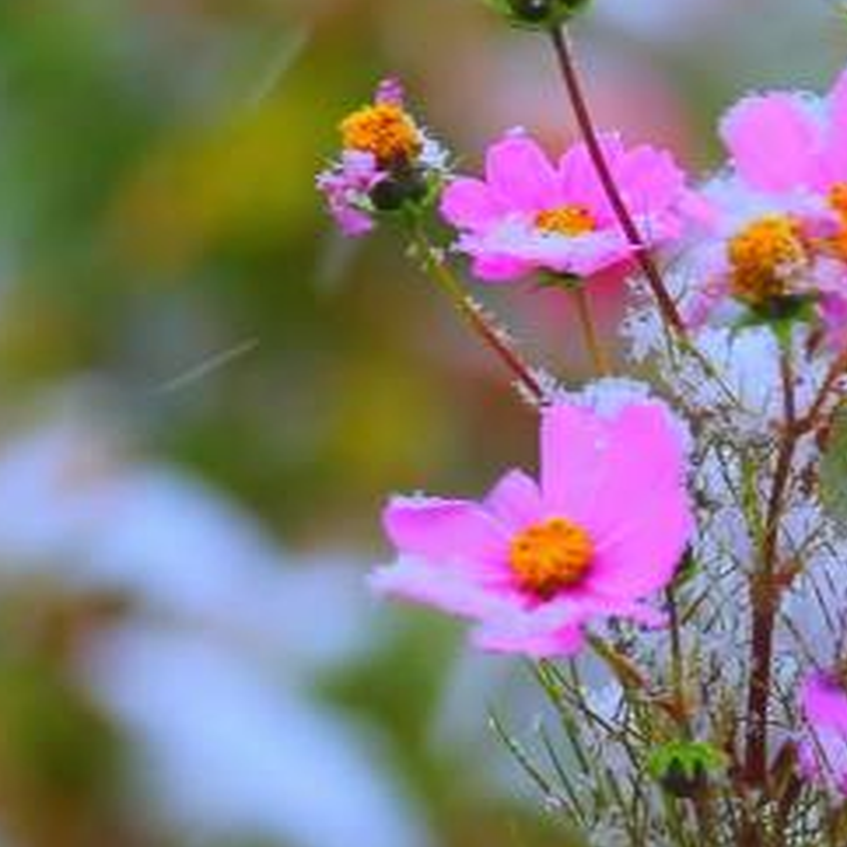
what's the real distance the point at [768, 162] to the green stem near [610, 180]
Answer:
0.032 metres
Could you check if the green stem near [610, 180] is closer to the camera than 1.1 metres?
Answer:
yes
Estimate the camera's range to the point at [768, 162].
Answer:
0.848 metres
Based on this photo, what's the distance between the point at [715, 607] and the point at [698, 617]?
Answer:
0.004 metres
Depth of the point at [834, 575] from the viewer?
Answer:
0.900 metres
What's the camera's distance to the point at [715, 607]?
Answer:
0.892 metres
